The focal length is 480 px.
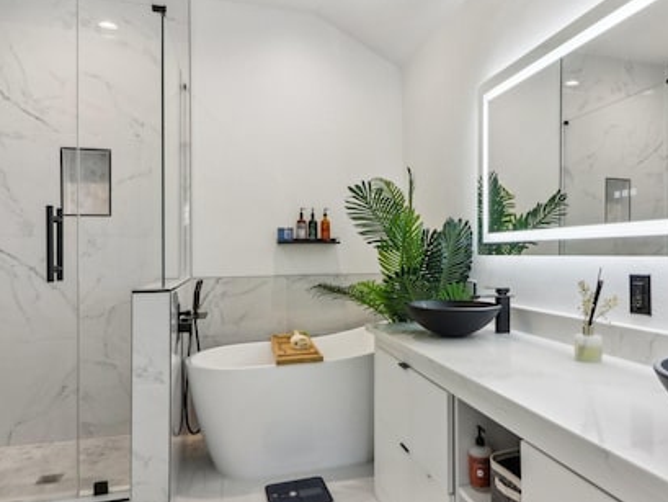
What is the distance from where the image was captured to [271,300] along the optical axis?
328 centimetres

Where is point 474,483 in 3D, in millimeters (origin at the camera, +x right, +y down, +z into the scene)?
(424, 697, 1400)

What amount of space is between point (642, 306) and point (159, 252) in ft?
7.46

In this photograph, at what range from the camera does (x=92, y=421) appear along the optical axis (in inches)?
106

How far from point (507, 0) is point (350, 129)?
1.52m

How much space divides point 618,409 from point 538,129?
4.40 feet

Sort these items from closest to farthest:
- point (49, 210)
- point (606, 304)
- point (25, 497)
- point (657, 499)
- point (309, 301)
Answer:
point (657, 499), point (606, 304), point (25, 497), point (49, 210), point (309, 301)

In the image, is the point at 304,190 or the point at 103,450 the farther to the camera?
the point at 304,190

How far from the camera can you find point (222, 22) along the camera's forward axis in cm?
330

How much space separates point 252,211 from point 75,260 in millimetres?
1042

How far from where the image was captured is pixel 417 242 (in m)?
2.34

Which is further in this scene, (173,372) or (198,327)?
(198,327)

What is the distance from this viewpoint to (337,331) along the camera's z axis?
11.1ft

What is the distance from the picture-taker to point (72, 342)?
2832 millimetres

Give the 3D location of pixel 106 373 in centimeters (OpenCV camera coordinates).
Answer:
(-121, 66, 276)

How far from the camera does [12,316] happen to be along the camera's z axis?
9.40ft

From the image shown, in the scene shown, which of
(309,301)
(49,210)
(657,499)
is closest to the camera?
(657,499)

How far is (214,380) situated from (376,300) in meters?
0.88

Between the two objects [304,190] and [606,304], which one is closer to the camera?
[606,304]

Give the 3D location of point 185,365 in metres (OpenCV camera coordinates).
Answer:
(-0.78, 0.62, 2.69)

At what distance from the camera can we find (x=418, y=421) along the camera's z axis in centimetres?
164

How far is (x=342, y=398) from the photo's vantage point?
8.23ft

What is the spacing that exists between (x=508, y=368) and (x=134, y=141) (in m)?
2.50
